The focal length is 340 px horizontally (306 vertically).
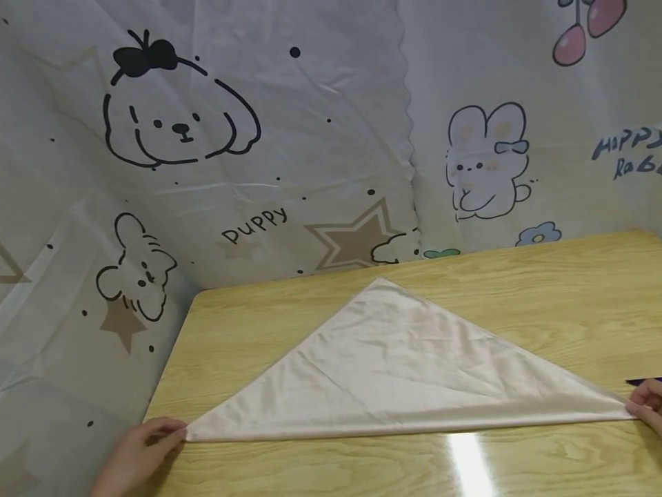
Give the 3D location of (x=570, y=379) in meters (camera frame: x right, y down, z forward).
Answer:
(0.355, 0.216, 0.489)

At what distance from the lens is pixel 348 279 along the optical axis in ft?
2.494

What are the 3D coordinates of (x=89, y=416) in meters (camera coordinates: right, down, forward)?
(-0.349, 0.269, 0.517)

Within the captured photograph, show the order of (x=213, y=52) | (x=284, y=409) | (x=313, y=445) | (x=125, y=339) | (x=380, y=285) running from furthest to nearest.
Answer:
1. (x=380, y=285)
2. (x=125, y=339)
3. (x=284, y=409)
4. (x=313, y=445)
5. (x=213, y=52)

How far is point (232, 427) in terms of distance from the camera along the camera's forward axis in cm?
54.5

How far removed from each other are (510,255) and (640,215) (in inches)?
10.23

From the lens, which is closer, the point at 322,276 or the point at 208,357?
the point at 208,357

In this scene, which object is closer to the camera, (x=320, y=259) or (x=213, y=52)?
(x=213, y=52)

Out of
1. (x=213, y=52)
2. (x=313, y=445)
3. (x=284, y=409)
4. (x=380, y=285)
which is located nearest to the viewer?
(x=213, y=52)

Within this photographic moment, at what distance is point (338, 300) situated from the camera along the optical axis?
2.345 feet

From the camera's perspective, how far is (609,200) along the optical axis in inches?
24.64

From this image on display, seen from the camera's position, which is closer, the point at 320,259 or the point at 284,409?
the point at 284,409

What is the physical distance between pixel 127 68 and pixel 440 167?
47.6 centimetres

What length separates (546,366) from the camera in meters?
0.511

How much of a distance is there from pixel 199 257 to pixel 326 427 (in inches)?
17.64

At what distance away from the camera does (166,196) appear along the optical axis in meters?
0.620

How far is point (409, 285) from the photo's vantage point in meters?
0.698

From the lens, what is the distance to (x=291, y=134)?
53.1 cm

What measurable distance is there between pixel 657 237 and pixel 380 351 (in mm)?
611

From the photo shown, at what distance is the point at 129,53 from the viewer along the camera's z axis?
45.3cm

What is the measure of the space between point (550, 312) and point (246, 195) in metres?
0.582

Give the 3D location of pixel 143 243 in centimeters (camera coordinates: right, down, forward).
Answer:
(-38.0, -1.1, 72.1)

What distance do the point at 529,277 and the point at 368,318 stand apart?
326 millimetres
